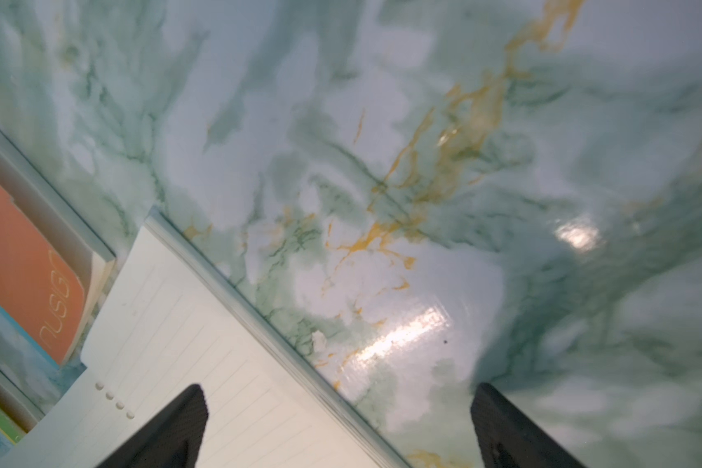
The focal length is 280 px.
Figure out the distance from the fingertips to the orange notebook at x=17, y=269. No need to be exact. Don't use digits.
Answer:
Twenty-one centimetres
